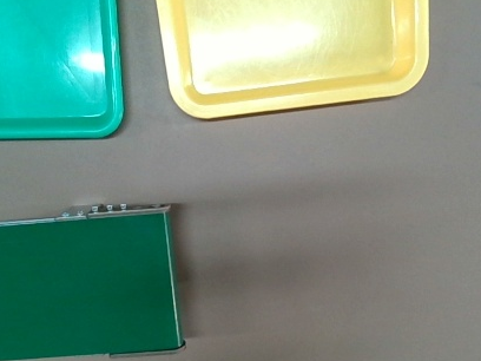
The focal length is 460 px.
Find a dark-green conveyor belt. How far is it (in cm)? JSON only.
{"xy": [1, 291], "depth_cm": 47.3}
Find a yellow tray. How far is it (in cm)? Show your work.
Location: (291, 19)
Endpoints: (162, 34), (428, 34)
Size in pixels = 428 - 162 = 266 px
True size ~ 26.7 cm
Depth = focal length * true size / size in pixels = 460 * 26.7 / 266 = 46.2 cm
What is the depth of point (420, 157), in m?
0.510
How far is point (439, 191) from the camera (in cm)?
52.0
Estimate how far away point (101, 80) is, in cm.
48.6
